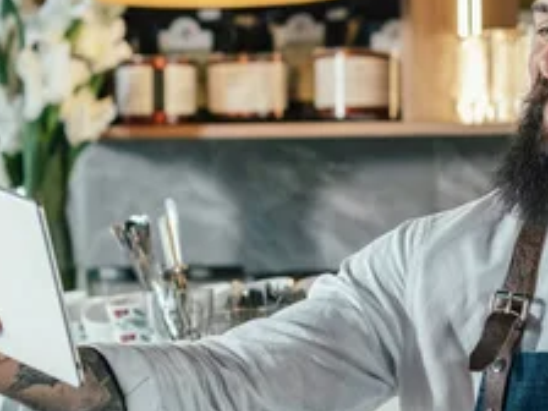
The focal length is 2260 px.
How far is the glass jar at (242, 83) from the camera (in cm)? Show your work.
Edge pixels: (205, 86), (288, 86)
True size ~ 16.2 cm
Apparent size = 288 - 205 = 83 px
Depth = focal length * true size / apparent size = 2260 * 16.2 / 83 = 441.1 cm
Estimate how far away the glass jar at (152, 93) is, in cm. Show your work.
Edge pixels: (114, 90), (200, 90)
True size ~ 17.0 cm
Apparent size = 200 - 114 = 86 px
Depth = focal length * true size / apparent size = 2260 * 17.0 / 86 = 446.7 cm
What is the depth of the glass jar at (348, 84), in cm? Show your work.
Edge pixels: (312, 83), (392, 83)
True size ~ 15.4 cm
Apparent size = 392 - 312 = 80 px
Depth = focal length * true size / apparent size = 2260 * 15.4 / 80 = 435.1 cm
